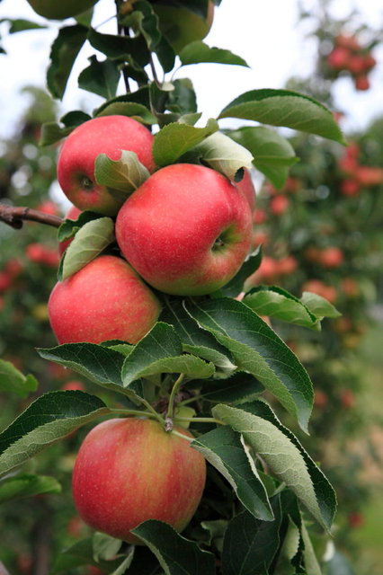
length estimate for the green leaf at (282,455) (cm) = 8.6
the apple at (186,230) width (real) (cm) = 7.9
